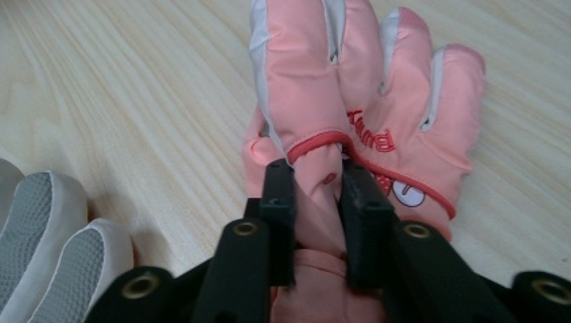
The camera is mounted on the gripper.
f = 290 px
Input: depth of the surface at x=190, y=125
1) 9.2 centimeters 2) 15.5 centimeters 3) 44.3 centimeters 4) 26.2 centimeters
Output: 2) 15.5 centimeters
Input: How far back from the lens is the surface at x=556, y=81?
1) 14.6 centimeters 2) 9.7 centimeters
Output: 1) 14.6 centimeters
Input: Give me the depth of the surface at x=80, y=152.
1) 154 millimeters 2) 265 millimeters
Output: 1) 154 millimeters
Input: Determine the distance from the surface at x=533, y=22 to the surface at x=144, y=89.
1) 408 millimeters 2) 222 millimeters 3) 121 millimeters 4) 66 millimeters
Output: 2) 222 millimeters
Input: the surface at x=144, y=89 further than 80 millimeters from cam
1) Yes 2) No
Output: 1) Yes
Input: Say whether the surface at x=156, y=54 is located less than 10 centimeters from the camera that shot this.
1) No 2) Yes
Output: 1) No
